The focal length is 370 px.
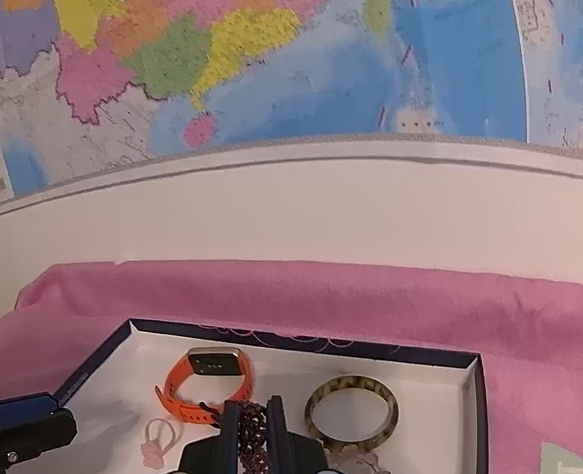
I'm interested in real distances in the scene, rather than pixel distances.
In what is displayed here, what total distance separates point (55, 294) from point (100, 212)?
16.2cm

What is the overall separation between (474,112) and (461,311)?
6.31 inches

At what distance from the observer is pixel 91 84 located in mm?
337

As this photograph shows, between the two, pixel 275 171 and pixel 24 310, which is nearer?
pixel 275 171

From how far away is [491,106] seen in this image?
0.241 metres

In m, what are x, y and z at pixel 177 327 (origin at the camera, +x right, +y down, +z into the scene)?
(-0.097, 0.076, 0.297)

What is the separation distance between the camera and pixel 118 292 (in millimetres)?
410

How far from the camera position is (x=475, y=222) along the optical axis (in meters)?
0.280

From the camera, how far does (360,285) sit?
31.4cm

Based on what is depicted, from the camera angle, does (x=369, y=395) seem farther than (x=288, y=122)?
No

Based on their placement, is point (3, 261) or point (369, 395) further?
point (3, 261)

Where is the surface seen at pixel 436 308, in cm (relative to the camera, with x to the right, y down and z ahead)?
(12.4, 5.5, 29.2)

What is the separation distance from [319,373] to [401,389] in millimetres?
61

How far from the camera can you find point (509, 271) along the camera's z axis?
0.929 feet

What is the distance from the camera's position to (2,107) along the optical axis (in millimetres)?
389

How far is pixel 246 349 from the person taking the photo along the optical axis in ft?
0.900

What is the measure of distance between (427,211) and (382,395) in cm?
15.1
